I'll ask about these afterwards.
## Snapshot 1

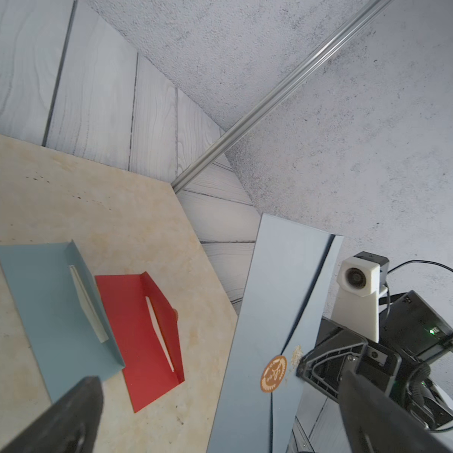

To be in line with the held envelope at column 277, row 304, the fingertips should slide 4.3 centimetres to the right.
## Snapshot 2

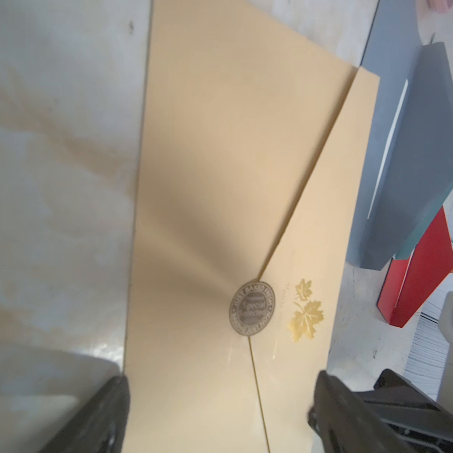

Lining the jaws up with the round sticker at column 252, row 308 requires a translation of 1.8 centimetres to the right and 0.6 centimetres up.
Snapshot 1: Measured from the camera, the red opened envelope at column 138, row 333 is 46.2 centimetres away.
